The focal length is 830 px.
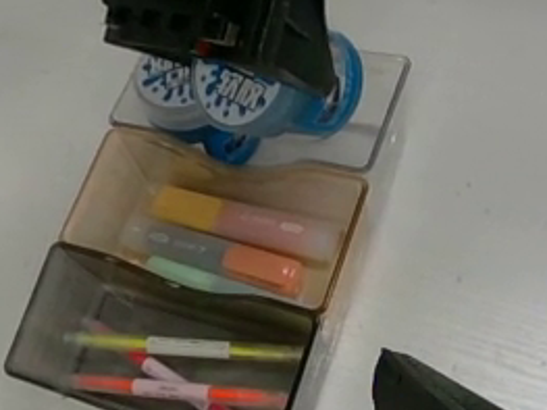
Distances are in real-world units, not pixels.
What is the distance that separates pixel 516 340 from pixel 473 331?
2.2 centimetres

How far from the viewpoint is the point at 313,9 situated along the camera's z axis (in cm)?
38.1

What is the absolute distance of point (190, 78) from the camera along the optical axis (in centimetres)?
47.6

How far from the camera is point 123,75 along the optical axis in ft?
1.944

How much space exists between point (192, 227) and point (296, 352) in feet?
0.353

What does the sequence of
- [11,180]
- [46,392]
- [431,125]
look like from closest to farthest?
[46,392] → [431,125] → [11,180]

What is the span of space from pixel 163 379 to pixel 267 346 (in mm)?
65

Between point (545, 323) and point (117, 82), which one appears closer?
point (545, 323)

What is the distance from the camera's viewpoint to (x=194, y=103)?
0.469 meters

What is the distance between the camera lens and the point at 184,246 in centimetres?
49.7

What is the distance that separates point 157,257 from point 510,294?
20.2cm

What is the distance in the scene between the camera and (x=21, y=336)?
0.439m

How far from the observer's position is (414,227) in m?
0.493

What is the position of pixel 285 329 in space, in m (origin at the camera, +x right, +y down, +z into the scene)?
(0.006, 0.069, 0.451)

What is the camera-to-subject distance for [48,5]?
0.639 metres

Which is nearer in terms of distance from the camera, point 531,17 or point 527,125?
point 527,125

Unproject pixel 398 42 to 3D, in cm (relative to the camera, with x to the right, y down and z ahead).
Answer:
(7.8, -10.4, 55.5)

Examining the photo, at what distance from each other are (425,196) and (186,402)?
185 mm

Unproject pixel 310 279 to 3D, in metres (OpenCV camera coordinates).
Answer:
(0.020, 0.043, 0.467)

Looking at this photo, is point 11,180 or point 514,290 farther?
point 11,180

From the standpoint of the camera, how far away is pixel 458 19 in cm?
55.4

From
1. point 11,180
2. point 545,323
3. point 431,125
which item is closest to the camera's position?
point 545,323

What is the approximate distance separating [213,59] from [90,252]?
153 millimetres
